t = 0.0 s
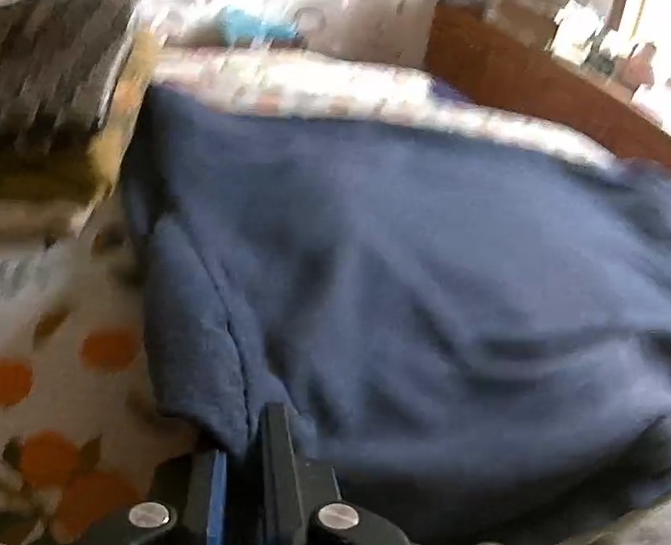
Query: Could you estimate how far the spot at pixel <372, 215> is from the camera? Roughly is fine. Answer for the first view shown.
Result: Relative to the camera, the spot at pixel <372, 215> sits at a depth of 24 centimetres.
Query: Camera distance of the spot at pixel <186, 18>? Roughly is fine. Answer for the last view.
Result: From the lens, the spot at pixel <186, 18> is about 177 centimetres away.
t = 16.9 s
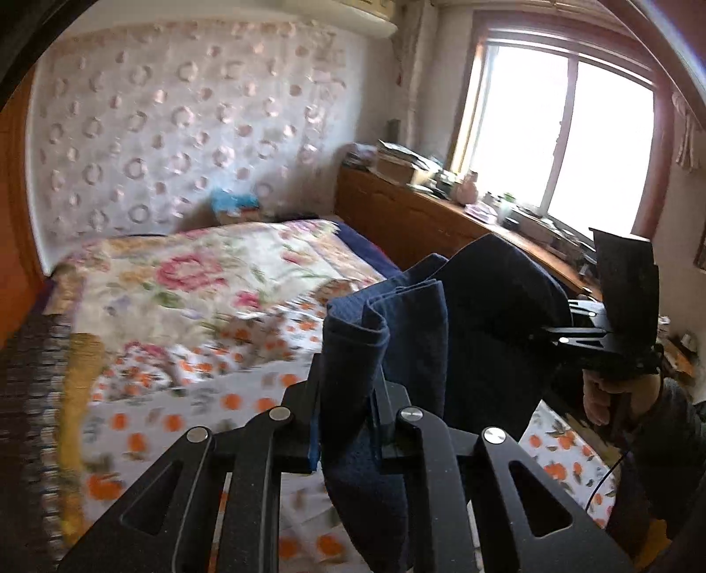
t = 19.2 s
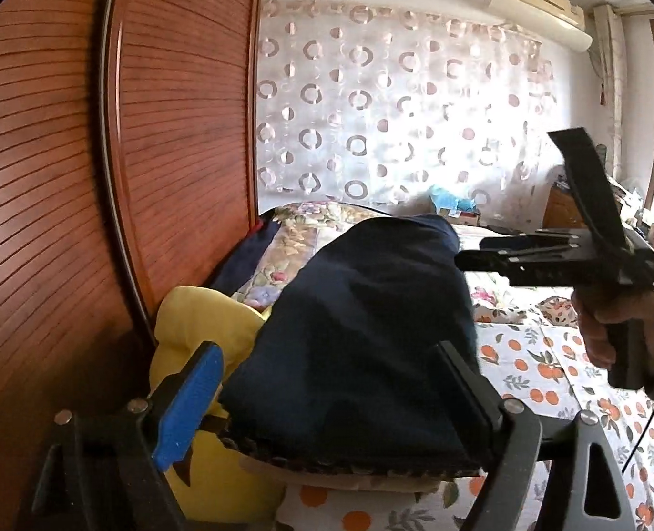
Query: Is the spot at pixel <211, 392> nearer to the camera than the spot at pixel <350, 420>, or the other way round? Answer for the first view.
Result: Between the spot at pixel <350, 420> and the spot at pixel <211, 392>, the one more in the foreground is the spot at pixel <211, 392>.
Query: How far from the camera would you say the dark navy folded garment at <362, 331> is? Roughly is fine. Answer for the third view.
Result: The distance between the lens and the dark navy folded garment at <362, 331> is 18 centimetres.
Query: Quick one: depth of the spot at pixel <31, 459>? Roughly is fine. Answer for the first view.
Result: The depth at the spot at pixel <31, 459> is 12 centimetres.
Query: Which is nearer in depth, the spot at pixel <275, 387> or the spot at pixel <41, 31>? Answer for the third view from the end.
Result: Between the spot at pixel <275, 387> and the spot at pixel <41, 31>, the lens is nearest to the spot at pixel <275, 387>.
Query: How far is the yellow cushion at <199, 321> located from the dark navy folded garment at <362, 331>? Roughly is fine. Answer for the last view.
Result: The Euclidean distance from the yellow cushion at <199, 321> to the dark navy folded garment at <362, 331> measures 28 centimetres.
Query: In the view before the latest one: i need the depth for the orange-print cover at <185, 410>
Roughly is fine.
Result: The depth of the orange-print cover at <185, 410> is 23 centimetres.
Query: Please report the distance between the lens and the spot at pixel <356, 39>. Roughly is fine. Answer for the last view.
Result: The estimated depth of the spot at pixel <356, 39> from the camera is 146 centimetres.
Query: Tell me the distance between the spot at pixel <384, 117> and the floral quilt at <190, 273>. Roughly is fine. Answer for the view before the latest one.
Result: The straight-line distance between the spot at pixel <384, 117> and the floral quilt at <190, 273> is 202 centimetres.
